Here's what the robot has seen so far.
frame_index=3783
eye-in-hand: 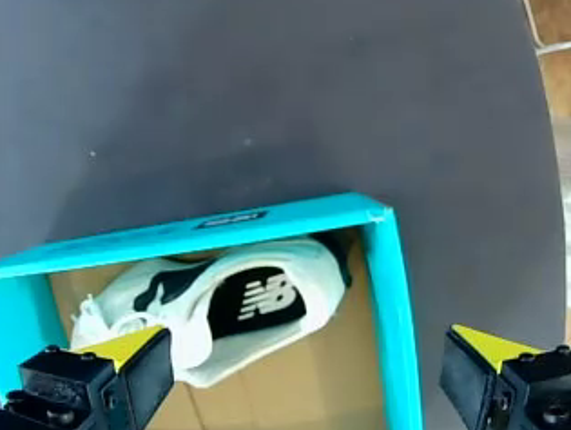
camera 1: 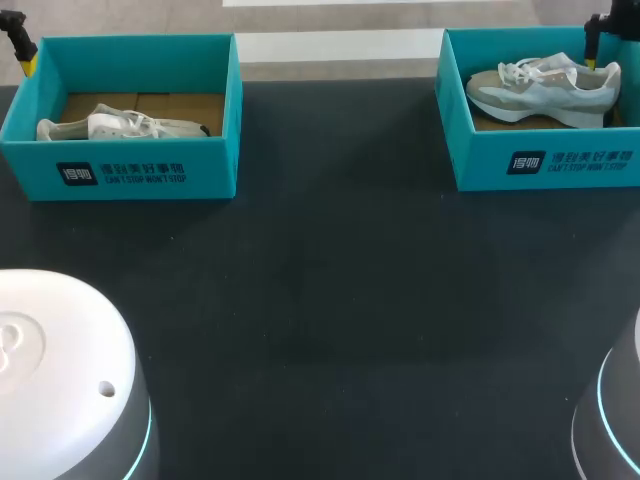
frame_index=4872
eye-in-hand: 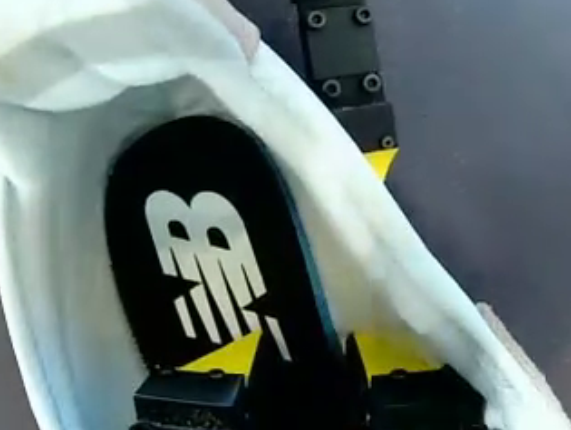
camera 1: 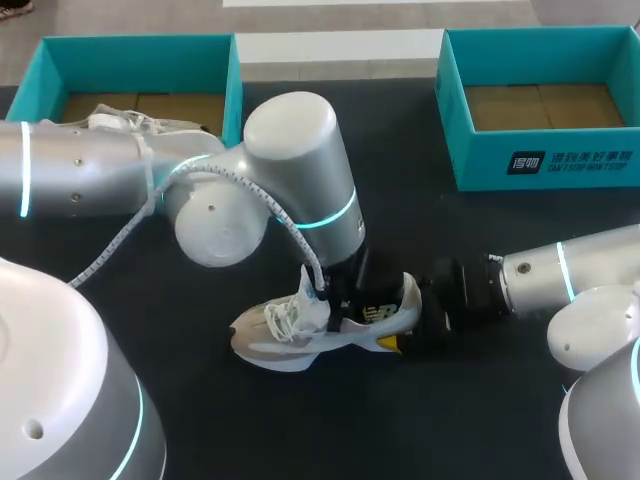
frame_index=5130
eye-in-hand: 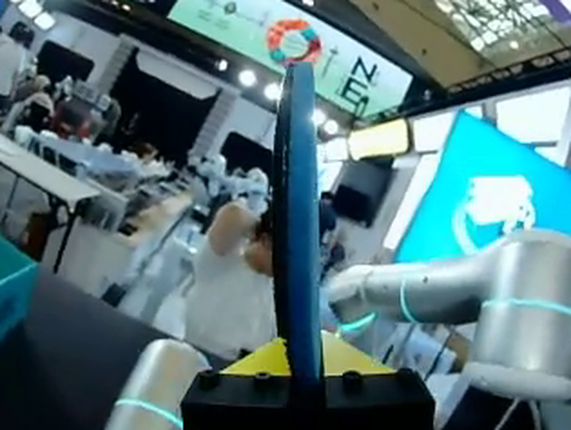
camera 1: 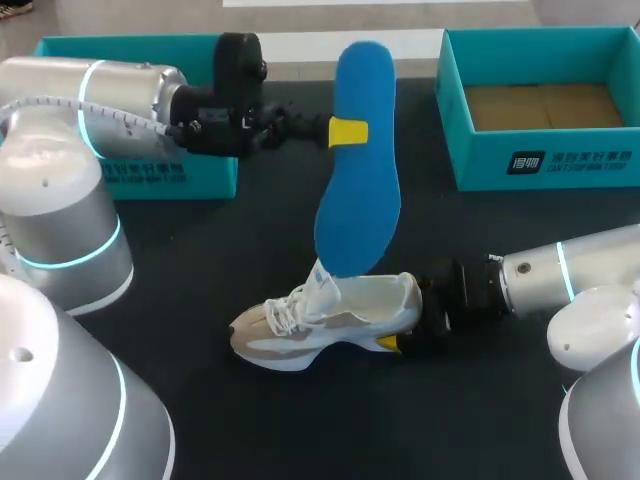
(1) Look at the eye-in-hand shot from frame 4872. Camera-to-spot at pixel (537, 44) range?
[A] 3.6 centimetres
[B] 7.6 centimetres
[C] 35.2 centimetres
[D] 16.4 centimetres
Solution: D
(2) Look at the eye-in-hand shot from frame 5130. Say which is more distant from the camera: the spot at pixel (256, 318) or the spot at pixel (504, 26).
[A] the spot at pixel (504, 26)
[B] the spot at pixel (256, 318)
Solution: A
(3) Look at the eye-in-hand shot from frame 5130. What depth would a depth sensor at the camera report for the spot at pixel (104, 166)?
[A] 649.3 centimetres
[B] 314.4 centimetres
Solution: B
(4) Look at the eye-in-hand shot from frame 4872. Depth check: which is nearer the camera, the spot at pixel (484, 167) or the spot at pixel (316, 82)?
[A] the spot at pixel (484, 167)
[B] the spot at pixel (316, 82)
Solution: B
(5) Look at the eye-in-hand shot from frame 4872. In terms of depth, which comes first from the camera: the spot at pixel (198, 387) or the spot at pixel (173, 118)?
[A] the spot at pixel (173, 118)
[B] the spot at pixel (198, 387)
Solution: B
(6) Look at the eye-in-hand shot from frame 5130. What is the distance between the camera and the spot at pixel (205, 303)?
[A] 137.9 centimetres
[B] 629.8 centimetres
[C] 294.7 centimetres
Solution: A
